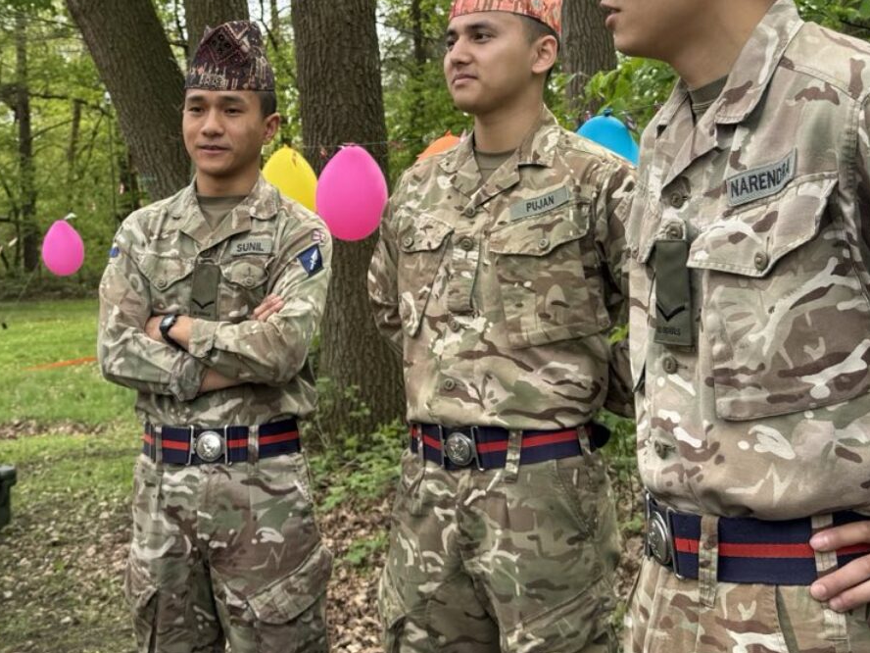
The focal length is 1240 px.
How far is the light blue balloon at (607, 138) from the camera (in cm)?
450.0
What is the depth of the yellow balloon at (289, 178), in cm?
585.5
